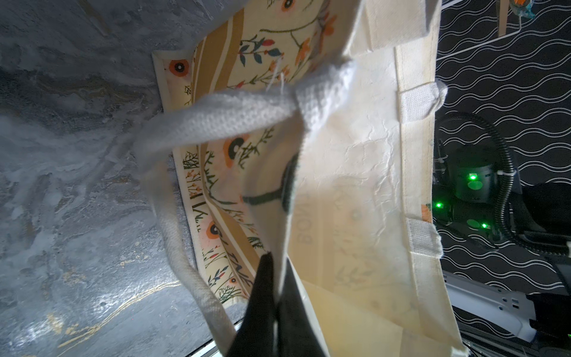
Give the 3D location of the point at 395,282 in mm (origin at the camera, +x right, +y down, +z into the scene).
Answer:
(142, 131, 248)

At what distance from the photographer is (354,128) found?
0.839ft

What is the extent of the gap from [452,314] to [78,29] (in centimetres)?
50.9

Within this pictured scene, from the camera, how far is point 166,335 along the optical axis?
0.251 m

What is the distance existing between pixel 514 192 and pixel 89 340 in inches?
20.91

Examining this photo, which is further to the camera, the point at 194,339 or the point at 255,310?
the point at 194,339

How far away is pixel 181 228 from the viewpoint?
0.274 metres

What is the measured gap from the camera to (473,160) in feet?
0.928

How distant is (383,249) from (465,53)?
2.476 feet

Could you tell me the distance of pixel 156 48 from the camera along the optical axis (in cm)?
28.5

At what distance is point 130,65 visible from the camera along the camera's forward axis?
262 millimetres

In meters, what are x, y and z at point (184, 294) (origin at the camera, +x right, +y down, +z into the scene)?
(-0.131, 0.157, 0.270)

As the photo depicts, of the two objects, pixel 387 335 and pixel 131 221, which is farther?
pixel 131 221

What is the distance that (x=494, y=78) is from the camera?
59.9 cm

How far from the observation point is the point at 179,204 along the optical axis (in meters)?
0.280

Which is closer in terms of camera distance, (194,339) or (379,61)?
(379,61)

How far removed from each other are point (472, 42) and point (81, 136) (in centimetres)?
99.2

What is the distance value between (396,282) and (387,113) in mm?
194

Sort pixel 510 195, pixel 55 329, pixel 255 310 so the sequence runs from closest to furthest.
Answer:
pixel 255 310 → pixel 55 329 → pixel 510 195

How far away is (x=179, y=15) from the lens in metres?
0.313

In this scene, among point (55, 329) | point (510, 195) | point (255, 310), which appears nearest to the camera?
point (255, 310)

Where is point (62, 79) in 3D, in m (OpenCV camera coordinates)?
(-0.241, -0.093, 0.219)

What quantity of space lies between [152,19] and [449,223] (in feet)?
1.822
